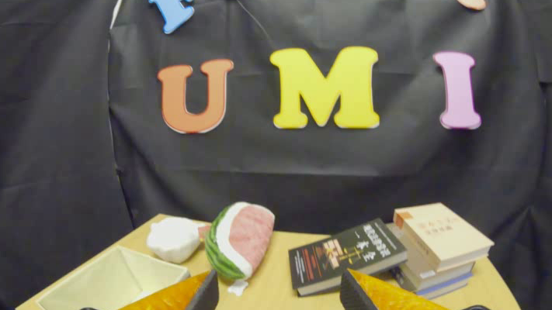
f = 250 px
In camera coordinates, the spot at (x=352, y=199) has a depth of 807 mm.
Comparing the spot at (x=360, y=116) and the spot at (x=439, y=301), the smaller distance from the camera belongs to the spot at (x=439, y=301).
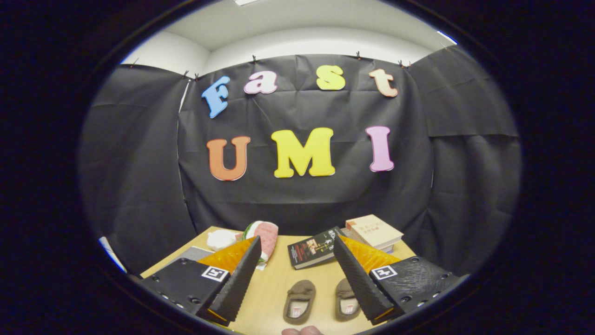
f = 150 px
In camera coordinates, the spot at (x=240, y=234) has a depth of 671 mm.
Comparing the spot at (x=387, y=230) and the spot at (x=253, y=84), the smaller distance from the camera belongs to the spot at (x=387, y=230).
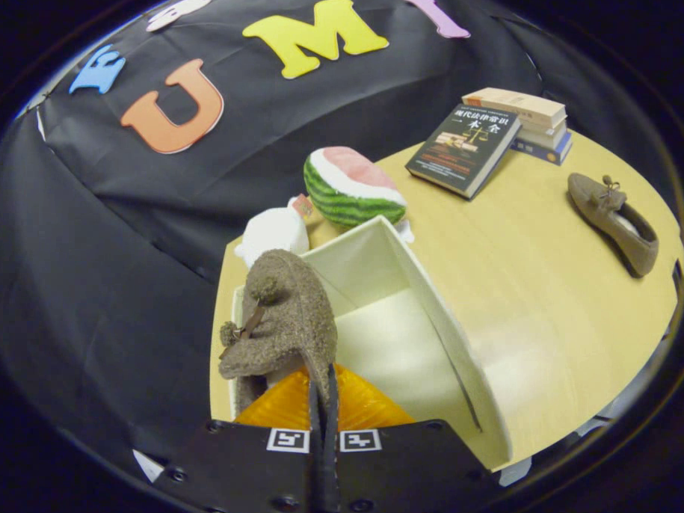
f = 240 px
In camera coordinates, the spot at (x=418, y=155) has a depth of 486 mm.
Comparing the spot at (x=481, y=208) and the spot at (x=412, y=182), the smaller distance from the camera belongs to the spot at (x=481, y=208).
